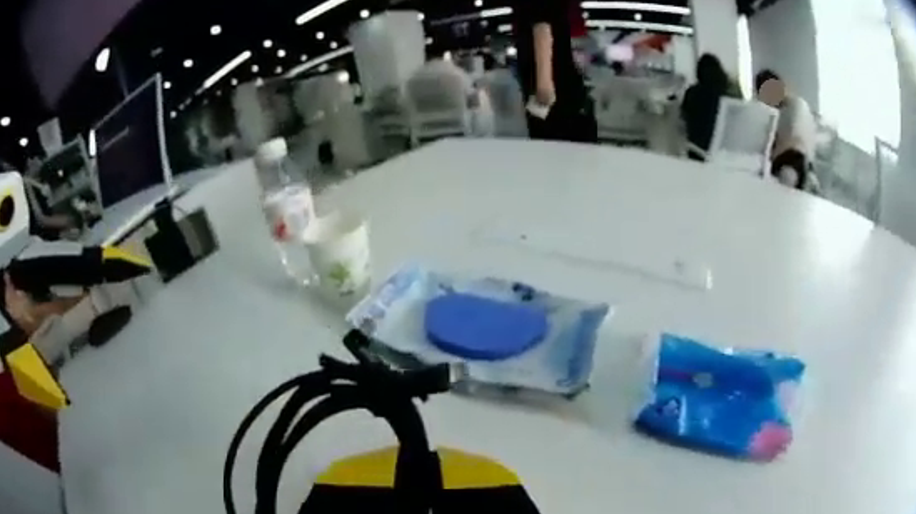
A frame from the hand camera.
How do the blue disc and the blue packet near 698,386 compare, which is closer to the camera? The blue packet
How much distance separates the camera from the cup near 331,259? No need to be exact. 33 centimetres
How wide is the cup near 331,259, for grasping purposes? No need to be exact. 6 centimetres
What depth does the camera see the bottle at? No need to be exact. 36 centimetres
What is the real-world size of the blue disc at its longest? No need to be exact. 10 centimetres
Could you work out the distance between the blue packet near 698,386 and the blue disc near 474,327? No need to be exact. 18 centimetres
